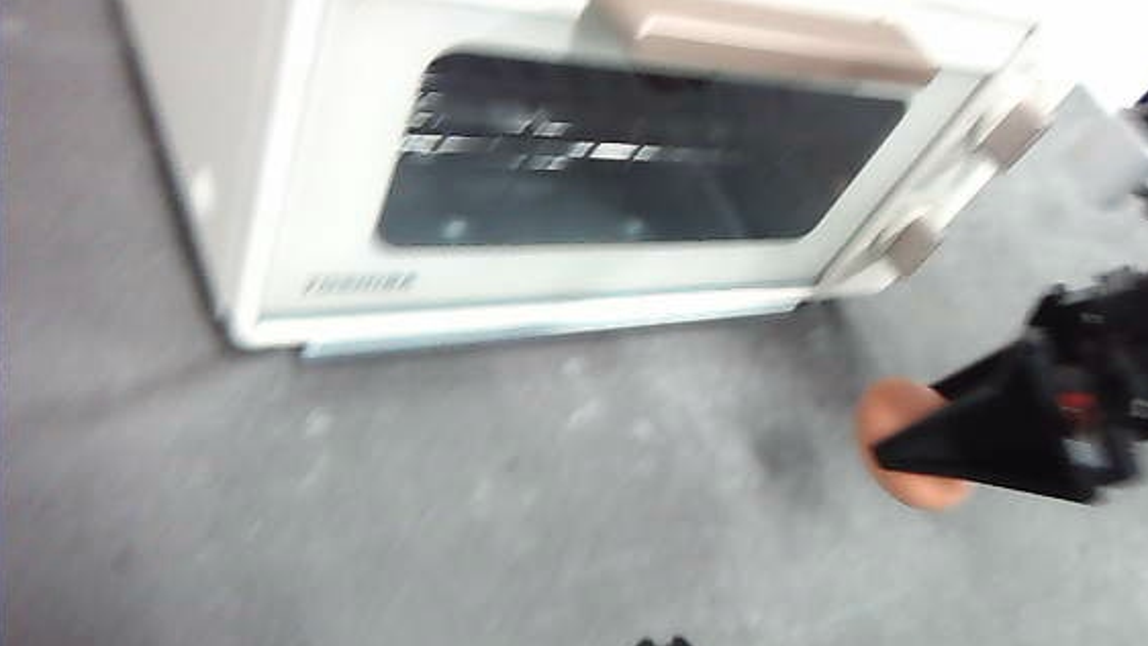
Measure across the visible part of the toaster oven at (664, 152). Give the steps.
True span ≈ 37.1 cm
Edges: (166, 152), (1020, 152)
Span in the image = 1020 - 166 = 854 px
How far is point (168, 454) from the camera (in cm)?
33.4
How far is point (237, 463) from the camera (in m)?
0.343
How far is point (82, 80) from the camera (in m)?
0.411
